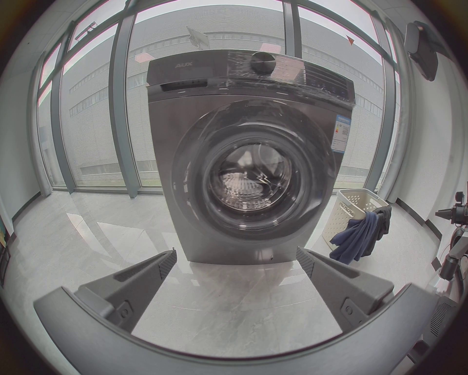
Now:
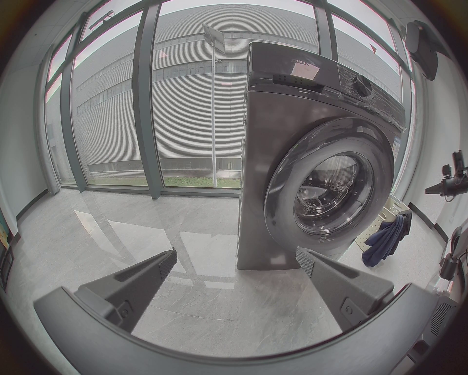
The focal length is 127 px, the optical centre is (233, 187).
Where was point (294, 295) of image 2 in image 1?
[239, 291]
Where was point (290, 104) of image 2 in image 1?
[179, 106]
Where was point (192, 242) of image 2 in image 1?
[156, 236]
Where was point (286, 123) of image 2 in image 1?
[178, 123]
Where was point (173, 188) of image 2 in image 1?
[150, 188]
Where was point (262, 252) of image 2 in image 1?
[200, 244]
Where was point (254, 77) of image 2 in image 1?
[150, 91]
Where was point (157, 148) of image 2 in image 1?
[133, 151]
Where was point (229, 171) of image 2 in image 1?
hidden
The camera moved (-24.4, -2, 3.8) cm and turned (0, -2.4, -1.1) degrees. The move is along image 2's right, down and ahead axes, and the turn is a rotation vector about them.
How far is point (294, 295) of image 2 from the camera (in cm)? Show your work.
Match in image 1: (239, 291)
Lens distortion: too large to triangulate
Estimated depth: about 44.7 cm
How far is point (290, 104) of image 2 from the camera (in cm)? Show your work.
Match in image 1: (179, 106)
Lens distortion: too large to triangulate
Estimated depth: about 23.4 cm
